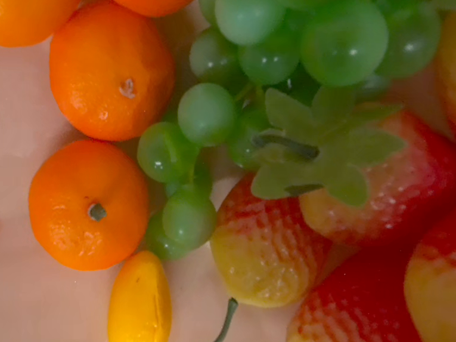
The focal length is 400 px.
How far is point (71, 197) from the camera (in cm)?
13.4
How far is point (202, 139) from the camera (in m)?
0.125
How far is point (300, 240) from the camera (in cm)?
13.1
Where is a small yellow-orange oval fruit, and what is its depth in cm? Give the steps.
Pixel: (140, 316)
Edge pixels: (108, 310), (171, 310)
Apparent size = 171 - 108 = 63 px
Actual size: about 2.2 cm
Depth = focal length * actual size / apparent size = 400 * 2.2 / 63 = 14.0 cm
